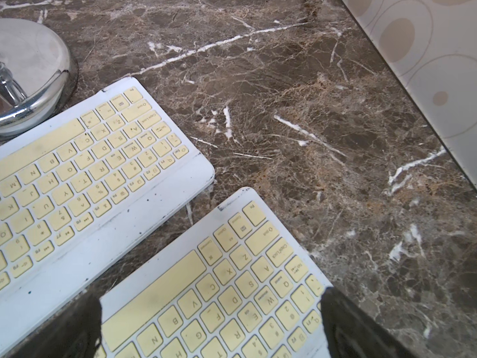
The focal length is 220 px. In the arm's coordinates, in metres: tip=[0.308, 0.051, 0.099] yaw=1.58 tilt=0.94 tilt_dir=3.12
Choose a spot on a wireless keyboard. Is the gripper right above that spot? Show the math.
Wireless keyboard: at (7, 235)
Spot straight below the gripper: (205, 299)
Offset right in the image ≈ -0.158 m
Offset up in the image ≈ 0.039 m
Image right, in the arm's axes = (cos(yaw), sin(yaw)) = (cos(1.58), sin(1.58)) = (-0.009, 1.000)
Image up, in the arm's axes = (-sin(yaw), cos(yaw)) = (-1.000, -0.009)
Move = offset right · image right + offset up · image up = -0.158 · (-0.009, 1.000) + 0.039 · (-1.000, -0.009) = (-0.038, -0.158) m
Target = tip + move = (0.308, 0.051) + (-0.038, -0.158) = (0.270, -0.107) m
Length of the move = √((-0.038)² + (-0.158)²) = 0.163 m
Lined up (within 0.02 m)? 0.163 ≥ 0.02, so no
